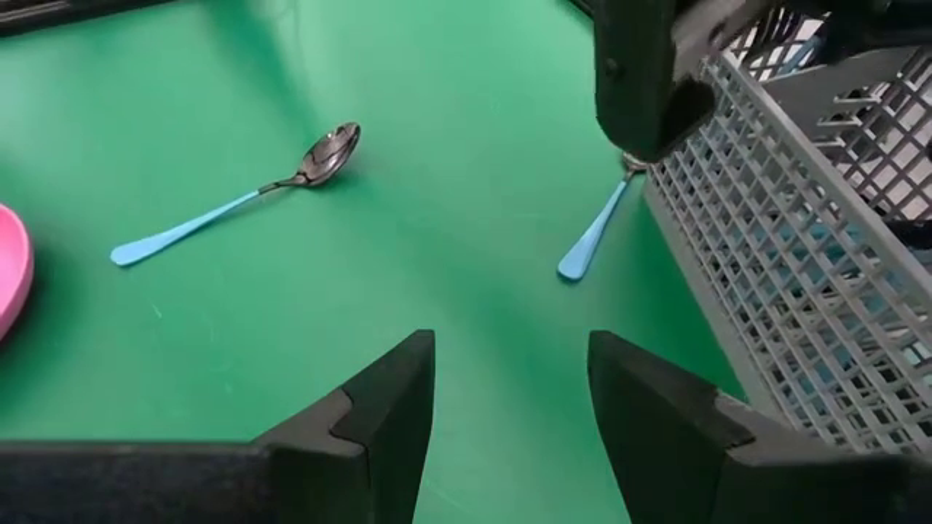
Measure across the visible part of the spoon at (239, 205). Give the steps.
Physical size ≈ 18.6 cm
Edges: (128, 266), (356, 141)
Size in the image = sqrt((356 - 128)^2 + (266 - 141)^2) = 260 px
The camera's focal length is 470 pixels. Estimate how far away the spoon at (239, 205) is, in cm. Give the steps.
Distance = focal length * physical size / size in the image = 470 * 18.6 / 260 = 33.6 cm
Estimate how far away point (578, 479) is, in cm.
24.2
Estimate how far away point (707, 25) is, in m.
0.120
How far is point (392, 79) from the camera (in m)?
0.455
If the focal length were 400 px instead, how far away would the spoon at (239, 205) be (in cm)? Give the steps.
Distance = focal length * physical size / size in the image = 400 * 18.6 / 260 = 28.6 cm
